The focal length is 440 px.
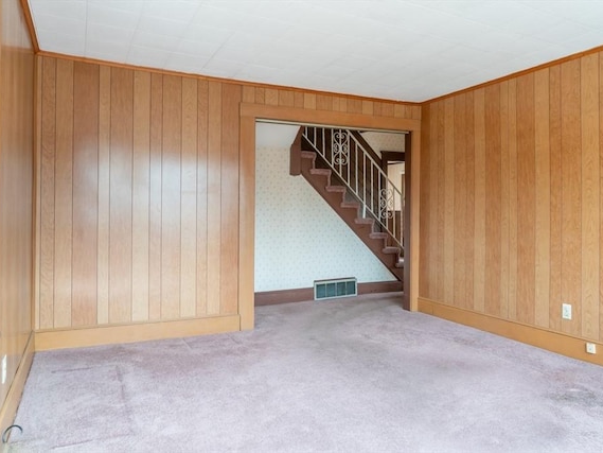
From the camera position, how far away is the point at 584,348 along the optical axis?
3409 millimetres

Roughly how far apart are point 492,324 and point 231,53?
341cm

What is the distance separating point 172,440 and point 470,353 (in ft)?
8.03

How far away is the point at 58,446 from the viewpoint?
7.06 feet

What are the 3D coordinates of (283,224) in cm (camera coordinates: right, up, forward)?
(-24, 3, 590)

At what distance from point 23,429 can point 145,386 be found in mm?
719

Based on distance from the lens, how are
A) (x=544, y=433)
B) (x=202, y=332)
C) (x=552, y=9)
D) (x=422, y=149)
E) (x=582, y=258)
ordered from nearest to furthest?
(x=544, y=433), (x=552, y=9), (x=582, y=258), (x=202, y=332), (x=422, y=149)

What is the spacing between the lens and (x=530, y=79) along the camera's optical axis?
3.84m

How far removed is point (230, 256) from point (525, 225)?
275 centimetres

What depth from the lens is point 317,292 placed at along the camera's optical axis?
6028 mm

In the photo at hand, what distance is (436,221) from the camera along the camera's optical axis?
498 centimetres

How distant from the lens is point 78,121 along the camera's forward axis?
3.77m

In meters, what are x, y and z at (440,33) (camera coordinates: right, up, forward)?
(0.98, 1.36, 3.08)

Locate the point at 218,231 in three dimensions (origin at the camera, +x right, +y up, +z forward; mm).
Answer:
(-799, -51, 4301)

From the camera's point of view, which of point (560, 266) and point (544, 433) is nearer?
point (544, 433)

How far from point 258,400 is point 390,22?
8.41 feet

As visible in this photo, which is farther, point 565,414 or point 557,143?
point 557,143

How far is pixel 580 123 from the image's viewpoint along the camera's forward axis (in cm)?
345

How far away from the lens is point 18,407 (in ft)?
8.38

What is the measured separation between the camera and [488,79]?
4121 mm

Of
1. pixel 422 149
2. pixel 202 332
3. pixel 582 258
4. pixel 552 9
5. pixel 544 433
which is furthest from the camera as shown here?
pixel 422 149

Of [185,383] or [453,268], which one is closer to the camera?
[185,383]

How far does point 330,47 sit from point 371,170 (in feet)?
11.8
